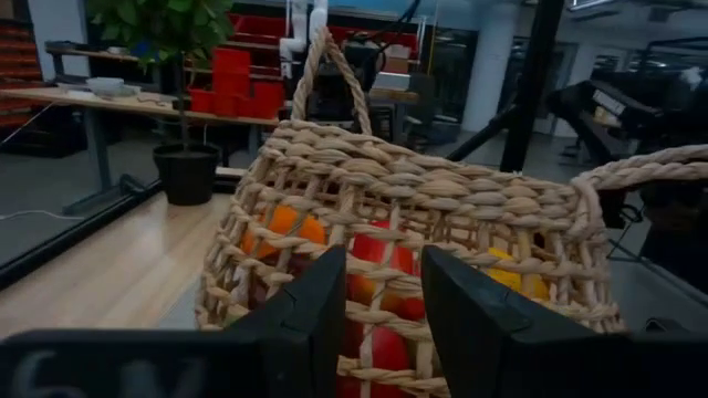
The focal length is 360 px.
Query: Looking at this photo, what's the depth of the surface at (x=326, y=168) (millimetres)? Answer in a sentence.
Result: The depth of the surface at (x=326, y=168) is 196 mm.
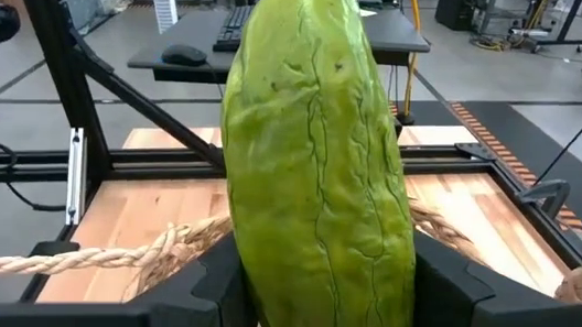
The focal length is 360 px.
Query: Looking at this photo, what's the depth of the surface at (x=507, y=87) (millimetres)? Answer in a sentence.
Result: The depth of the surface at (x=507, y=87) is 3132 mm.
